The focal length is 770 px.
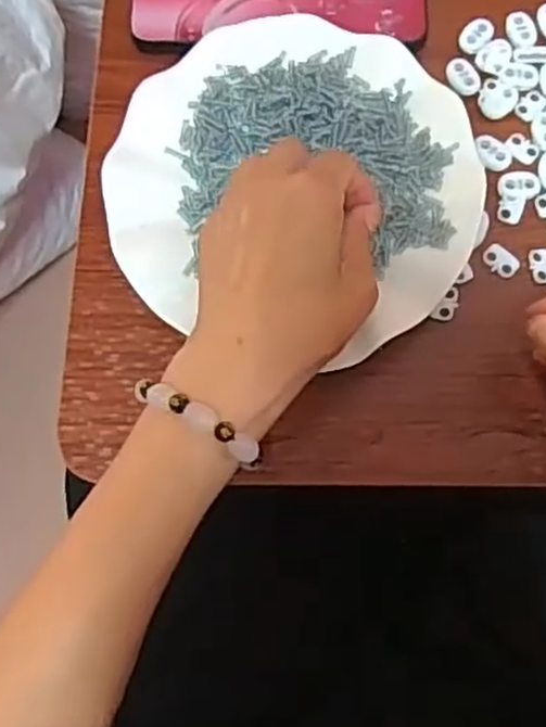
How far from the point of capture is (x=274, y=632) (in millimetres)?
493

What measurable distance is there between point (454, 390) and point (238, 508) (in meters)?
0.190

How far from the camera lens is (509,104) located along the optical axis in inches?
15.96

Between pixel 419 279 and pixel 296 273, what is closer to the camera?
pixel 296 273

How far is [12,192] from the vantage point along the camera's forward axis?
72.4 centimetres

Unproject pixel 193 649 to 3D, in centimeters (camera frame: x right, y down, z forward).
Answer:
(-4.7, 17.3, 47.9)

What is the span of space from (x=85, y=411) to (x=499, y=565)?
11.33 inches

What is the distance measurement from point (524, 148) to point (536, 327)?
0.129 m

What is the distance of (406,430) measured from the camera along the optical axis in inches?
14.71

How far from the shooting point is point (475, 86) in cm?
40.8

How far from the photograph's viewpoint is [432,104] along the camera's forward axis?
39.0cm

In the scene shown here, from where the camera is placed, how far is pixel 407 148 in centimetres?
39.1

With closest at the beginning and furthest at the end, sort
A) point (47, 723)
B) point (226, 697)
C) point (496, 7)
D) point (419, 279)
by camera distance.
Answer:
point (47, 723) < point (419, 279) < point (496, 7) < point (226, 697)

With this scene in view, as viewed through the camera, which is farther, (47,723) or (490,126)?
(490,126)

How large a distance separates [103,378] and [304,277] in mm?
133

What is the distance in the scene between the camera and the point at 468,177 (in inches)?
14.90

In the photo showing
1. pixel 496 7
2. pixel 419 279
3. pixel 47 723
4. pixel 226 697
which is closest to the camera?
pixel 47 723

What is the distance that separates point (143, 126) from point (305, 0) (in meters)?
0.118

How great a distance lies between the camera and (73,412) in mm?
389

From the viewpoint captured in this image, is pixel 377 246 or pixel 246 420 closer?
pixel 246 420

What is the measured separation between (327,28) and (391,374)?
191 mm

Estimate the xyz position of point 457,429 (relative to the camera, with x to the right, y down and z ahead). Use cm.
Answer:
(9.1, 3.2, 37.2)

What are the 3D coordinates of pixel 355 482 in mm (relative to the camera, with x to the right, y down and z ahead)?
(41, 58, 375)
